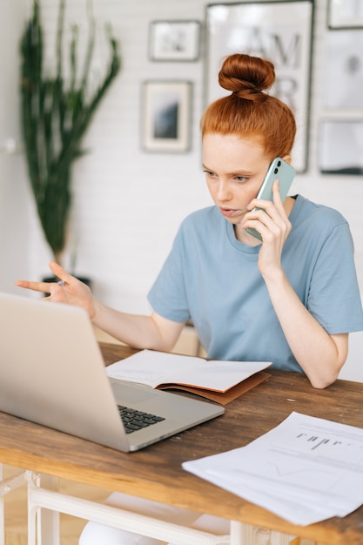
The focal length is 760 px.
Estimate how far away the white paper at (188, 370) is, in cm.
162.4
